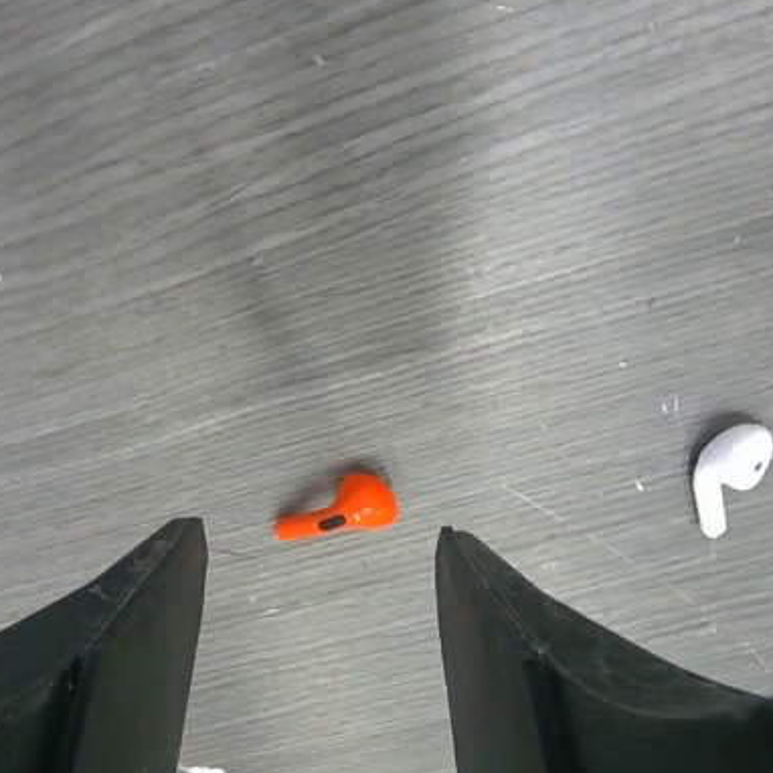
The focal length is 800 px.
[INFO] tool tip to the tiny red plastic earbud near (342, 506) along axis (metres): 0.030
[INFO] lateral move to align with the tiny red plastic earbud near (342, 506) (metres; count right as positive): 0.006
